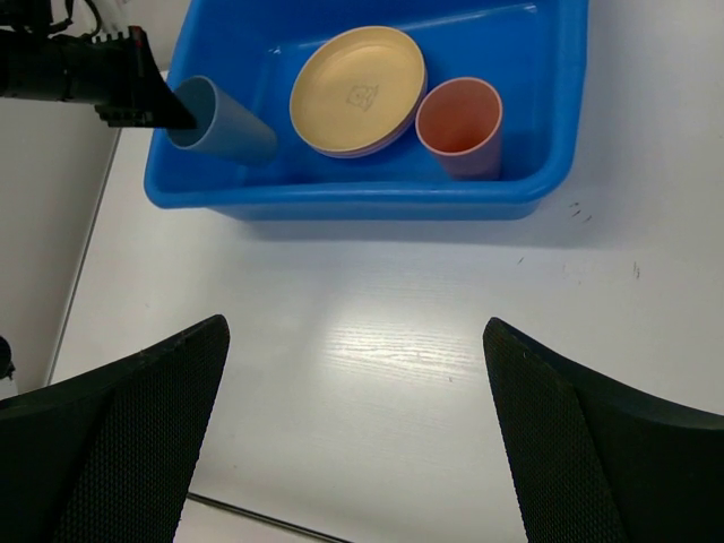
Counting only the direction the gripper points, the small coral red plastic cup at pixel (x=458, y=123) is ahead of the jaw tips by 36.1 centimeters.
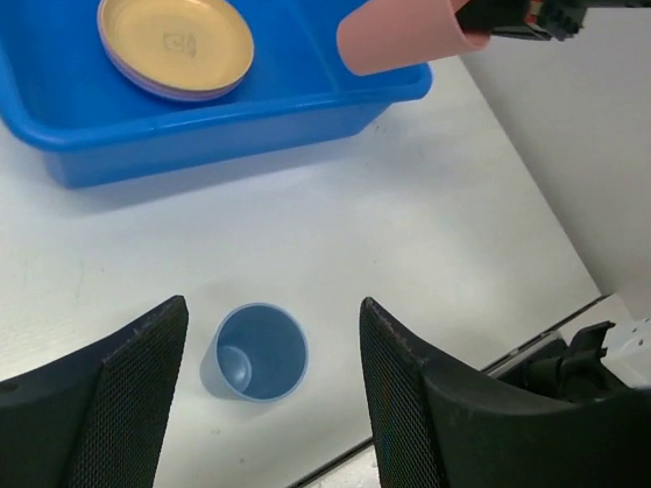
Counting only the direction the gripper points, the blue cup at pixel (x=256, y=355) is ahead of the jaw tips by 14.7 centimeters.
